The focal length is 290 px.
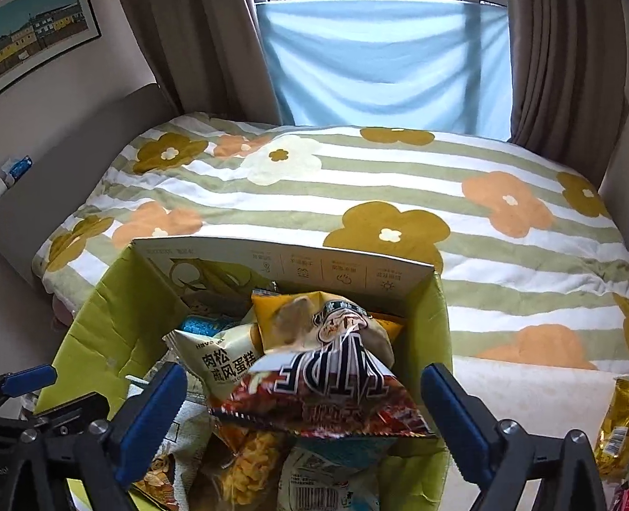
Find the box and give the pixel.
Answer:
[438,335]

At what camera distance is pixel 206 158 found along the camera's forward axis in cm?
85.1

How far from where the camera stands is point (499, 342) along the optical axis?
350 mm

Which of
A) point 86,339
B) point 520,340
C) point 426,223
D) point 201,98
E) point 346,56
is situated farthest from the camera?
point 201,98

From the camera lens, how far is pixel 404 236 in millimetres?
548

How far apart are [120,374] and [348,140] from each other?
814 millimetres

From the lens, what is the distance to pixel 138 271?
9.97 inches

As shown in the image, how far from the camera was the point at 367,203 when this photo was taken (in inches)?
24.58

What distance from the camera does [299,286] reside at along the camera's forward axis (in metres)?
0.211

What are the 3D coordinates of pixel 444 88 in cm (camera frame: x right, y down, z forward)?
(50.8, -66.0, 89.1)

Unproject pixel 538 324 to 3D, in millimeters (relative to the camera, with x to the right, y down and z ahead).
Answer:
(377, 101, 358)

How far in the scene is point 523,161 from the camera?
2.196 ft

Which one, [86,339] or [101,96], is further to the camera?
[101,96]

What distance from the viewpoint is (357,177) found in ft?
2.286

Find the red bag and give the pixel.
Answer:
(324, 395)

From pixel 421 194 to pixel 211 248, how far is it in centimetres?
54.6

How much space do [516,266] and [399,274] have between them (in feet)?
1.491

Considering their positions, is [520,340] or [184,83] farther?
[184,83]

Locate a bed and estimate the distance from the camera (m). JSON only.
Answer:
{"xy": [487, 256], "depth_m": 0.491}

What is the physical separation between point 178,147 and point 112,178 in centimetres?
26.2
